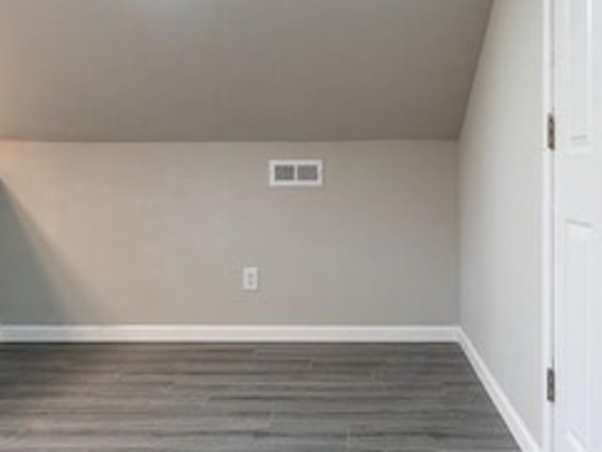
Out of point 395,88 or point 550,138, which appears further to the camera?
point 395,88

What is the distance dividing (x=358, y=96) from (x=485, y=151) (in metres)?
0.82

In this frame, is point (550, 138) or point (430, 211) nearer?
point (550, 138)

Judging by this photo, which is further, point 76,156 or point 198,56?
point 76,156

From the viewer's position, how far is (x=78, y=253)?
4161 mm

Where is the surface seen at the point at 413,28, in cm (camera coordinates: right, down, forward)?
(53, -92, 309)

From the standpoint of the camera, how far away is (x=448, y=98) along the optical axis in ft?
11.7

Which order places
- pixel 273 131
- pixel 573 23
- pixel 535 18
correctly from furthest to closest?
pixel 273 131, pixel 535 18, pixel 573 23

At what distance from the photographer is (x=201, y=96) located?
365cm

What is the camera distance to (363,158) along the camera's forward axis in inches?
158

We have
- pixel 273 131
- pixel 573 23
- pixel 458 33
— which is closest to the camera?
pixel 573 23

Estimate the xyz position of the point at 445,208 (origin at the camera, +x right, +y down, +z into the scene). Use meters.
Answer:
(0.87, -0.11, 3.99)

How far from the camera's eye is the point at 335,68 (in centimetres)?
338

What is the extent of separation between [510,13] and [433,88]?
0.95 m

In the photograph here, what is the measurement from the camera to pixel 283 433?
2.63m

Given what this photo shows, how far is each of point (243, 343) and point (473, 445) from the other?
72.7 inches

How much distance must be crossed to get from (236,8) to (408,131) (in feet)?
4.30

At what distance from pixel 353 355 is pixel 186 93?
65.4 inches

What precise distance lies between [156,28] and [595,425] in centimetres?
249

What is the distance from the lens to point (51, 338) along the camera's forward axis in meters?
4.18

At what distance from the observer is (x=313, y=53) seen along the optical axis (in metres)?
3.28

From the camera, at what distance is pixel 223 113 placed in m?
3.79

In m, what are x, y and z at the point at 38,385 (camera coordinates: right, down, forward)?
(-1.21, 0.73, 3.33)
